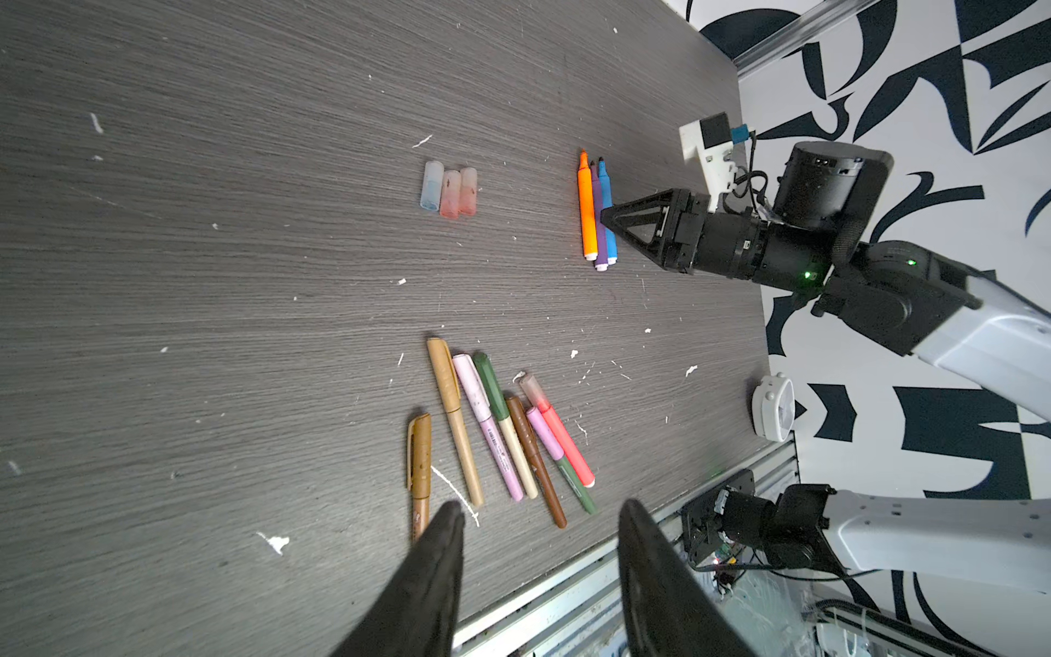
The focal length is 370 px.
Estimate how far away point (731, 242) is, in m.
0.349
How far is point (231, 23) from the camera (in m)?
0.243
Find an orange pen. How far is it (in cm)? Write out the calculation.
Position in the image: (585, 169)
Edge pixels: (582, 151), (591, 260)
Apparent span = √((591 − 582)² + (260 − 151)²) = 109 px
Real span ≈ 12.1 cm
Depth = focal length × real span ÷ apparent span = 370 × 12.1 ÷ 109 = 41.1 cm
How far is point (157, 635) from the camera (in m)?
0.199
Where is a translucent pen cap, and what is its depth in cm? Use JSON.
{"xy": [531, 386], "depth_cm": 35.2}
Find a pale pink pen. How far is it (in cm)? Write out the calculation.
Position in the image: (461, 361)
Edge pixels: (458, 354), (522, 498)
Apparent span = √((522 − 458)² + (498 − 354)²) = 158 px
Real span ≈ 13.8 cm
Depth = focal length × real span ÷ apparent span = 370 × 13.8 ÷ 158 = 32.3 cm
